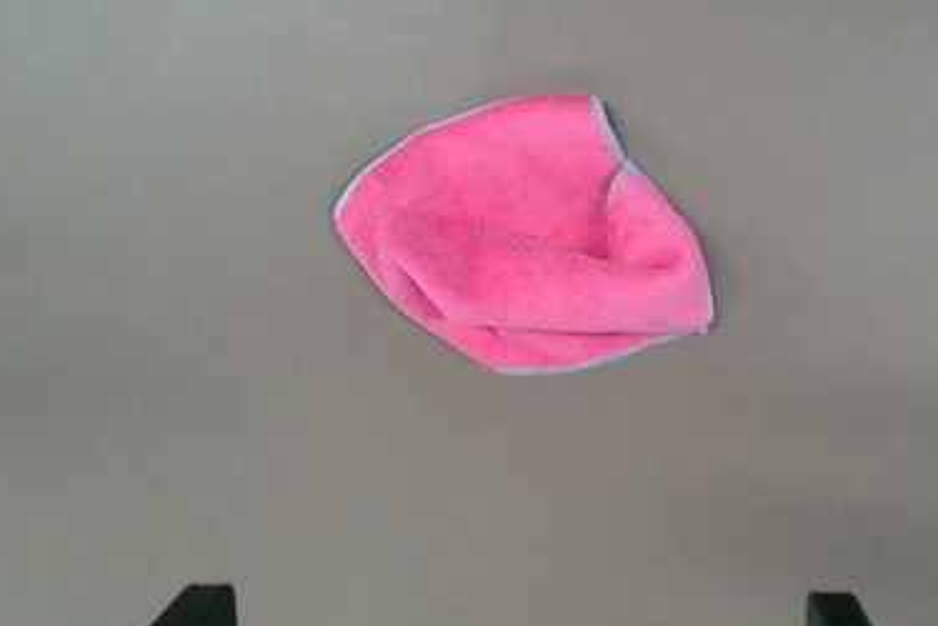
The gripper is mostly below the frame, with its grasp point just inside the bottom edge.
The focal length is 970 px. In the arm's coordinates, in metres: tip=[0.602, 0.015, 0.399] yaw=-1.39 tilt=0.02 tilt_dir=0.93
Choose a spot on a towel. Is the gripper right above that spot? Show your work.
Towel: pixel (506, 224)
Spot straight below the gripper: (576, 294)
Error right in the image ≈ -0.040 m
Error up in the image ≈ 0.040 m
Image right, in the arm's axes = (cos(yaw), sin(yaw)) = (cos(-1.39), sin(-1.39)) = (0.180, -0.984)
Image up, in the arm's axes = (-sin(yaw), cos(yaw)) = (0.984, 0.180)
Move = error right × image right + error up × image up = -0.040 × (0.180, -0.984) + 0.040 × (0.984, 0.180) = (0.032, 0.047) m
Goal = tip + move = (0.602, 0.015) + (0.032, 0.047) = (0.634, 0.062) m
Length of the move = √(0.032² + 0.047²) = 0.057 m
Lined up (within 0.02 m)? 0.057 ≥ 0.02, so no
